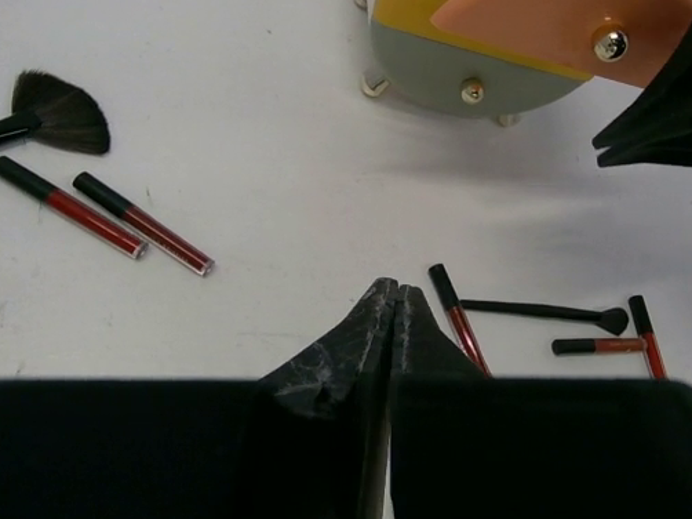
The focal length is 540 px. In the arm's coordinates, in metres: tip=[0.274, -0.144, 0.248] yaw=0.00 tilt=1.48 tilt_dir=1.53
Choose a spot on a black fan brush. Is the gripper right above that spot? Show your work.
Black fan brush: at (54, 112)
Spot straight below the gripper: (242, 454)
Error right in the picture ≈ -0.169 m
Error up in the picture ≈ 0.203 m
Picture right, in the arm's axes = (cos(yaw), sin(yaw)) = (cos(0.00), sin(0.00)) = (1.000, 0.000)
Picture up, in the arm's axes = (-sin(yaw), cos(yaw)) = (0.000, 1.000)
Move = error right * picture right + error up * picture up = -0.169 * (1.000, 0.000) + 0.203 * (0.000, 1.000) = (-0.169, 0.203) m
New position = tip + move = (0.274, -0.144) + (-0.169, 0.203) = (0.105, 0.059) m
Length of the move = sqrt((-0.169)^2 + 0.203^2) = 0.264 m
Lined up (within 0.02 m)? 0.264 >= 0.02, so no
